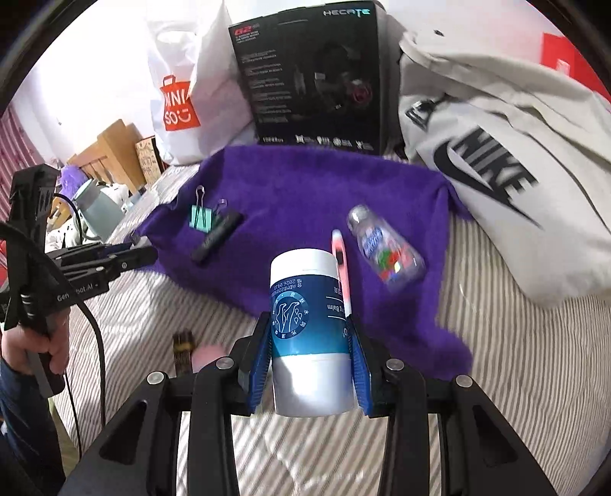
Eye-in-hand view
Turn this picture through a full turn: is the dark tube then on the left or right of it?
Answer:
Left.
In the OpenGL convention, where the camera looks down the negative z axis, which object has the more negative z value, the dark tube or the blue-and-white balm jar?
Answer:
The dark tube.
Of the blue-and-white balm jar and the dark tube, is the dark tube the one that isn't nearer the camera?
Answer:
Yes.
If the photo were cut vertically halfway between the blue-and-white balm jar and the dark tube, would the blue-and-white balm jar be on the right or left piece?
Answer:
Right.
